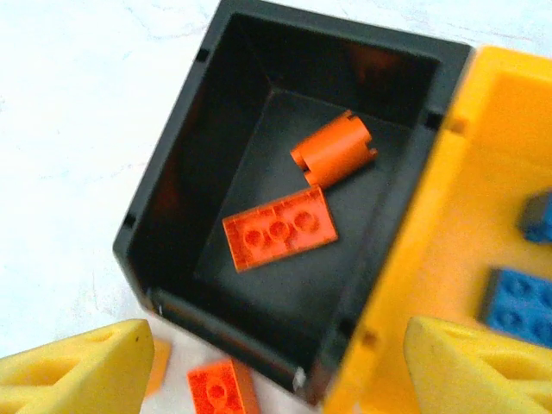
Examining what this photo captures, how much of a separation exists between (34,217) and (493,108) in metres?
0.333

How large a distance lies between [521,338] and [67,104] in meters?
0.360

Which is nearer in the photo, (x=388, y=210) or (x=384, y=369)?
(x=388, y=210)

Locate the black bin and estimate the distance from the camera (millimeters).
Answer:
(172, 172), 174 millimeters

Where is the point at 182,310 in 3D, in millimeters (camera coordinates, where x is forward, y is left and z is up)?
(192, 51, -58)

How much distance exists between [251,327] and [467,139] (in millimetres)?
144

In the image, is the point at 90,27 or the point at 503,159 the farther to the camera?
the point at 90,27

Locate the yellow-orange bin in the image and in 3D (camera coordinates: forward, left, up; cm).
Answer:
(448, 223), at (19.5, -10.2, -0.9)

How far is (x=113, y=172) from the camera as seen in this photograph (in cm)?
26.9

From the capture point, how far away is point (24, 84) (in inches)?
12.16

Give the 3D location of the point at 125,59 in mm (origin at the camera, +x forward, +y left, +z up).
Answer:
(281, 123, 124)

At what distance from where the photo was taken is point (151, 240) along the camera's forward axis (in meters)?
0.179

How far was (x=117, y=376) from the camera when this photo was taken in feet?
0.245

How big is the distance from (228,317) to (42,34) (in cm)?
31.5

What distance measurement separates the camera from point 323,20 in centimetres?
15.3

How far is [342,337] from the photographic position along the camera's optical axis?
13.2 centimetres

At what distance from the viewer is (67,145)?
285 mm

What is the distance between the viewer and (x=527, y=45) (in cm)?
20.1

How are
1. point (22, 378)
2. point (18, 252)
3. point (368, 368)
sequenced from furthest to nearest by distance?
point (18, 252), point (368, 368), point (22, 378)
